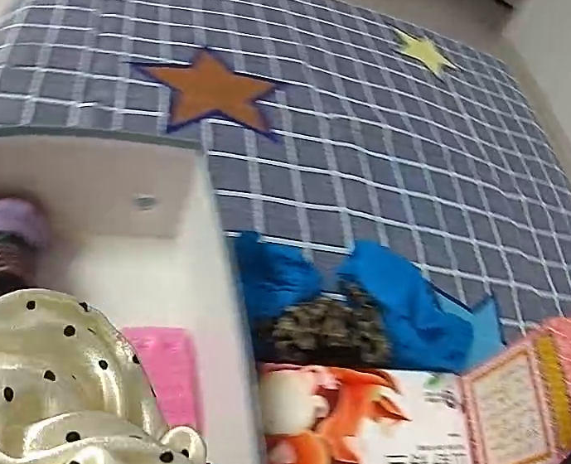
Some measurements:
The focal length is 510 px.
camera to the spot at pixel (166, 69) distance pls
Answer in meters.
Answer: 0.476 m
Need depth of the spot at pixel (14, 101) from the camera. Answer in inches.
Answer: 15.0 in
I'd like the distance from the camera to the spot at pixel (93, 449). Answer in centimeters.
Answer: 7.1 cm
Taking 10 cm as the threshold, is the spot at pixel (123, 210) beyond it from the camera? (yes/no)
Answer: yes
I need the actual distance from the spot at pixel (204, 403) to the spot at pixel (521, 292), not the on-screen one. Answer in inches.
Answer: 14.2 in
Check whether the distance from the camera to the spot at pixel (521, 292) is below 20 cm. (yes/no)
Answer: no
